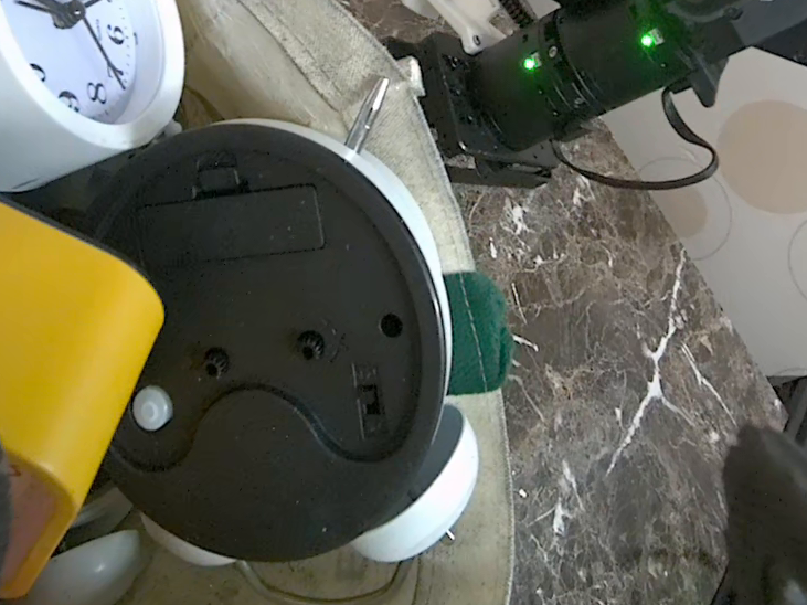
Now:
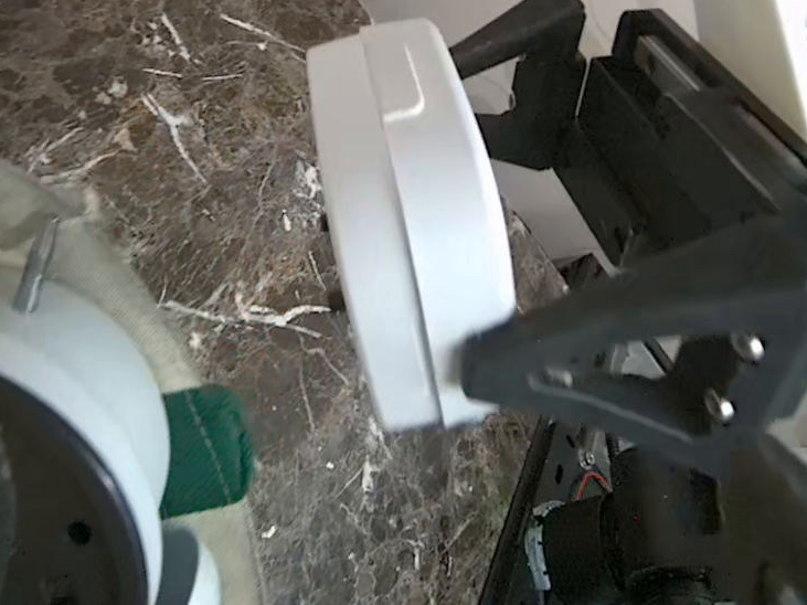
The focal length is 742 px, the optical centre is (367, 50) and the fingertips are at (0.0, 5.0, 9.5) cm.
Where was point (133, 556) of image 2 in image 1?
[437, 351]
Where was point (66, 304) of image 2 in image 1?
[378, 164]
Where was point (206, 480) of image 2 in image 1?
[468, 364]
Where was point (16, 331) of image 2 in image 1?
[353, 154]
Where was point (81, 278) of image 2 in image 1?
[388, 149]
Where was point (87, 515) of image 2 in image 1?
[401, 305]
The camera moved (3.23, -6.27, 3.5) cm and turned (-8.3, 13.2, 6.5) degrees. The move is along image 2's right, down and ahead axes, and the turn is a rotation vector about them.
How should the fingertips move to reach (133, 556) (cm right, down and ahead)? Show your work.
In image 1: (437, 351)
Lens distortion: small
Corrected for the turn = (437, 351) rotated by (8.3, -13.2, -6.5) degrees = (292, 232)
Shift in y = 232 - 556 = -324 px
Pixels from centre = 232 - 50 = 182 px
Depth = (focal length * move down - pixels from centre * move ahead) / shift = (742 * (-6.27) - 182 * 3.5) / (-324) = (-4652.34 - 637) / (-324) = -5289.34 / (-324) = 16.3 cm
Right of the camera: about -5.1 cm
Down from the camera: about 10.4 cm
From the fingertips = (right, down, depth) - fingertips = (-5.1, 10.4, 16.3) - (0.0, 5.0, 9.5) = (-5.1, 5.4, 6.8) cm
Would the fingertips close on that exact spot? no
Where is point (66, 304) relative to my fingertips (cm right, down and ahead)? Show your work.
In image 1: (378, 164)
Lens distortion: small
Corrected for the turn = (378, 164) rotated by (8.3, -13.2, -6.5) degrees = (212, 65)
Shift in y = 65 - 304 = -239 px
Pixels from centre = 65 - 50 = 15 px
Depth = (focal length * move down - pixels from centre * move ahead) / shift = (742 * (-6.27) - 15 * 3.5) / (-239) = (-4652.34 - 52.5) / (-239) = -4704.84 / (-239) = 19.7 cm
Right of the camera: about -8.0 cm
Down from the camera: about 6.3 cm
From the fingertips = (right, down, depth) - fingertips = (-8.0, 6.3, 19.7) - (0.0, 5.0, 9.5) = (-8.0, 1.3, 10.2) cm
Would the fingertips close on that exact spot? no
